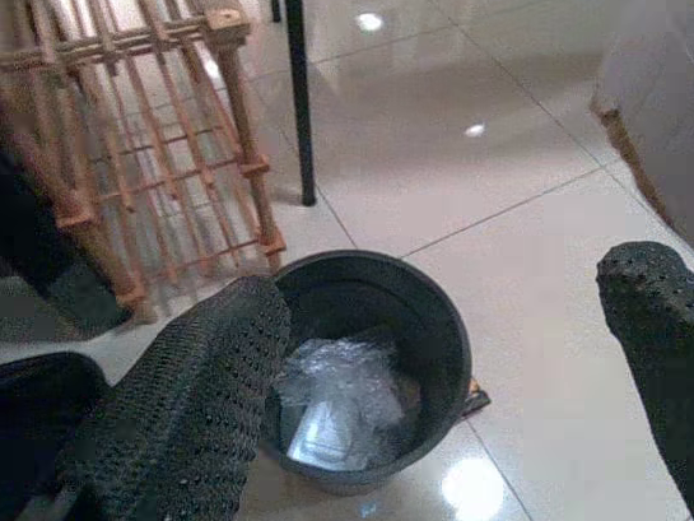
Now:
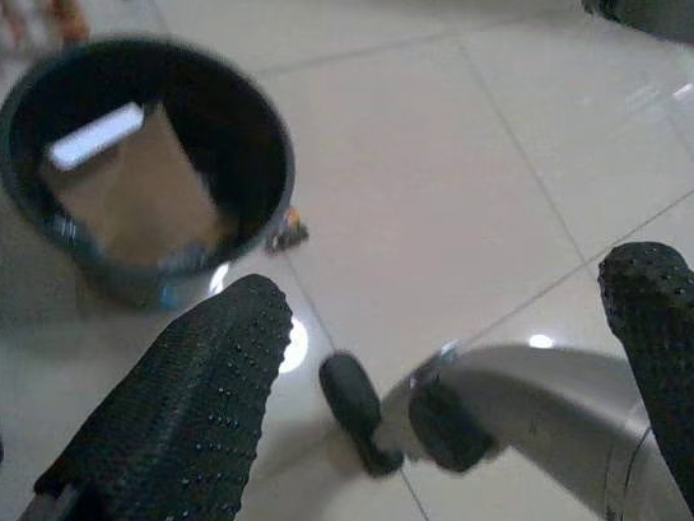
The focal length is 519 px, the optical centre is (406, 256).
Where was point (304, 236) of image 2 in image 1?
[487, 402]
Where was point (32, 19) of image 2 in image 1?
[246, 245]
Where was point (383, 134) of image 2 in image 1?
[550, 282]
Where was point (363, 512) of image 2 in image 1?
out of view
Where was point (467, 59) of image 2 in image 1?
[623, 188]
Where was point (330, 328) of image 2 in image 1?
[526, 500]
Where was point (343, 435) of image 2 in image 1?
out of view
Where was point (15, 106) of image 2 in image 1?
hidden
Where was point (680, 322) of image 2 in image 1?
on the gripper
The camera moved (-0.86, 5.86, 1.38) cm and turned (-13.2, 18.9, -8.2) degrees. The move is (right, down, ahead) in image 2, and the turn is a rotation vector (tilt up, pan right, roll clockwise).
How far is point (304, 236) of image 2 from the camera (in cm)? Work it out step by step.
Match in image 1: (487, 402)
Lens distortion: small
Without the rotation = (487, 402) rotated by (13.2, -18.9, 8.2) degrees = (302, 276)
Shift in y = 276 − 236 = 40 px
Pixels from centre = 276 − 256 = 20 px
Depth = (focal length × move down − pixels from centre × move ahead) ÷ shift = (519 × 5.86 − 20 × 1.38) ÷ 40 = (3041.34 − 27.6) ÷ 40 = 3013.74 ÷ 40 = 75.3 cm
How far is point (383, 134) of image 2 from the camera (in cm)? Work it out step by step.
Match in image 1: (550, 282)
Lens distortion: small
Without the rotation = (550, 282) rotated by (13.2, -18.9, 8.2) degrees = (379, 170)
Shift in y = 170 − 134 = 36 px
Pixels from centre = 170 − 256 = -86 px
Depth = (focal length × move down − pixels from centre × move ahead) ÷ shift = (519 × 5.86 − (-86) × 1.38) ÷ 36 = (3041.34 − (-118.68)) ÷ 36 = 3160.02 ÷ 36 = 87.8 cm
